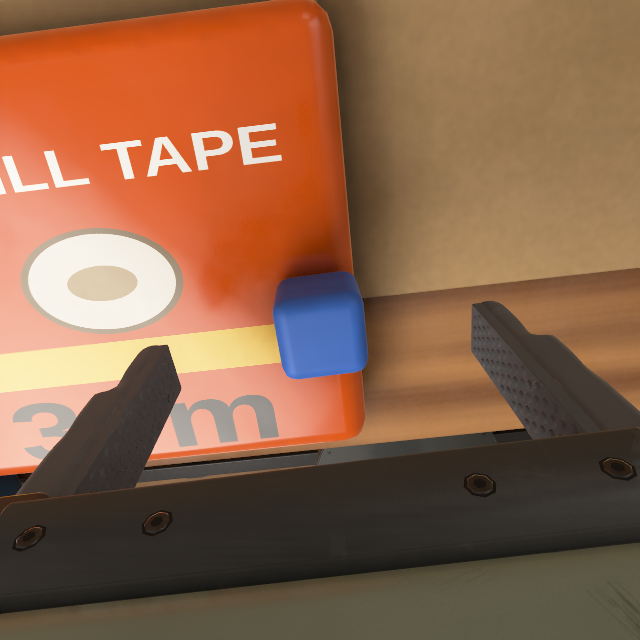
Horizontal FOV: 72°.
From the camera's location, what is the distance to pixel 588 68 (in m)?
0.19

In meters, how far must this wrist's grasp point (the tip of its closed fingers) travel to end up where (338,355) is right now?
0.009

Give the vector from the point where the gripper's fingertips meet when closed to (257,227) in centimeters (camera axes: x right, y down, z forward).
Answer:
(-2.7, -4.9, 1.9)

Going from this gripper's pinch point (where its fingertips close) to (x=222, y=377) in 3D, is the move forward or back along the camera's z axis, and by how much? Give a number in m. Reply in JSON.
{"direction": "forward", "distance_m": 0.048}

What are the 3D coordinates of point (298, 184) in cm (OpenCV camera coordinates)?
(-0.9, -5.4, 17.6)

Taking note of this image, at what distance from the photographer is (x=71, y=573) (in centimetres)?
6.3

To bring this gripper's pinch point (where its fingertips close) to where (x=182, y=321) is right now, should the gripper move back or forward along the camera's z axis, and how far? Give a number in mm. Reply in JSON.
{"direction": "forward", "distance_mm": 36}

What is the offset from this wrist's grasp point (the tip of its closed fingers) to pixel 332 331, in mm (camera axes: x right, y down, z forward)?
(4, -6, 1)

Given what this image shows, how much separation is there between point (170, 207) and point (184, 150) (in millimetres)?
23

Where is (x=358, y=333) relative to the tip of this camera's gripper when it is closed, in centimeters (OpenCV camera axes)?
(1.4, -0.5, 0.3)

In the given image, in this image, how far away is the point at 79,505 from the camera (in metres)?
0.07

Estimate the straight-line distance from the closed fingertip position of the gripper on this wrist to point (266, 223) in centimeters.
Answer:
5.8

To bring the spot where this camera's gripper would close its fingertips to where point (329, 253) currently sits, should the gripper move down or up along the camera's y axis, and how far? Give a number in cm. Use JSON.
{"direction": "up", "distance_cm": 3.9}

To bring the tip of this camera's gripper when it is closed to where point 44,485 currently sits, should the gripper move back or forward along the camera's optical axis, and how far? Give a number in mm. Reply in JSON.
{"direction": "back", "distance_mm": 65}

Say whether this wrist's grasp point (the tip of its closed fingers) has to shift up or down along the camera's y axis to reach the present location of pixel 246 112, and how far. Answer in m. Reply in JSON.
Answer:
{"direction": "up", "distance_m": 0.088}

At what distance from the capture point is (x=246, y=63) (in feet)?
0.52

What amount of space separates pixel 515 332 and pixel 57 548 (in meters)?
0.12

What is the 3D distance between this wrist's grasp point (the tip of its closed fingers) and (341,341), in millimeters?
9

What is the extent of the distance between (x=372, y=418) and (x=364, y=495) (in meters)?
0.20

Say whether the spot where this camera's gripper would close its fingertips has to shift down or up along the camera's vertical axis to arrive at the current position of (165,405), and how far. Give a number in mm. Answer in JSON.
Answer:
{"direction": "down", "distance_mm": 19}
